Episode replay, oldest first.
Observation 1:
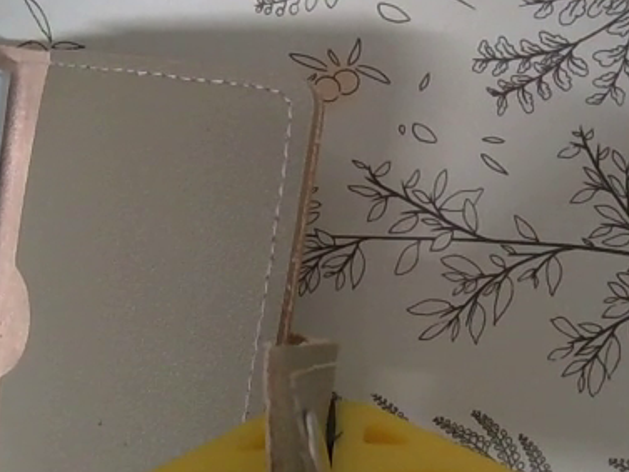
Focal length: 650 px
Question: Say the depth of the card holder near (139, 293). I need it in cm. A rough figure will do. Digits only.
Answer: 12

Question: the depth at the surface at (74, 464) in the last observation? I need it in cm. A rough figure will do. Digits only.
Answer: 13

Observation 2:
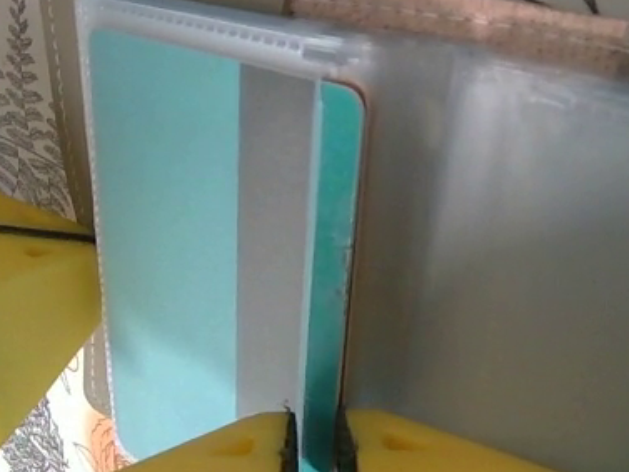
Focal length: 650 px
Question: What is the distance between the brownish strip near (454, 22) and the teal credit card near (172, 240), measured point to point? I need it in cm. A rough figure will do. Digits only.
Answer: 6

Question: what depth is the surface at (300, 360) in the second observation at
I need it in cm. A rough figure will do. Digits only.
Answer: 9

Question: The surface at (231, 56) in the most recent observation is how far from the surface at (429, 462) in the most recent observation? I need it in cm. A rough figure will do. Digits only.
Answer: 6

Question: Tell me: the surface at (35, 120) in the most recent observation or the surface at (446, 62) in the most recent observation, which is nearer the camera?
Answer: surface at (446, 62) in the most recent observation

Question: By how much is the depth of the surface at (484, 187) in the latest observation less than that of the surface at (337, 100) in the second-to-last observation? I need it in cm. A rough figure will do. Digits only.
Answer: 5

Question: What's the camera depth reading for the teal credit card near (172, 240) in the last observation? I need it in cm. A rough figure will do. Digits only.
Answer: 11

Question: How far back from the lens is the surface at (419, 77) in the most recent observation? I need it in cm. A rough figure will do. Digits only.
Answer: 7

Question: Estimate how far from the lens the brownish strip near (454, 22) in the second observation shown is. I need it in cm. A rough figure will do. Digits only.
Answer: 8

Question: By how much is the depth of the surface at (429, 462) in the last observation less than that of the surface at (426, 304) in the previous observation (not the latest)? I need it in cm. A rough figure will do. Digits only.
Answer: 5

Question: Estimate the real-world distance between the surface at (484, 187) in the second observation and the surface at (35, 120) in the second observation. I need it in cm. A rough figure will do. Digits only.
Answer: 11

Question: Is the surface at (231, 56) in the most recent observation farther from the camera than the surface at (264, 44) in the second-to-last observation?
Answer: nope

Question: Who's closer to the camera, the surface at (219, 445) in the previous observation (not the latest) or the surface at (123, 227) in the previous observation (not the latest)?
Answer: surface at (219, 445) in the previous observation (not the latest)

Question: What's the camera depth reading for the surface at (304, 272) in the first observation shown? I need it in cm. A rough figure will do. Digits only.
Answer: 13

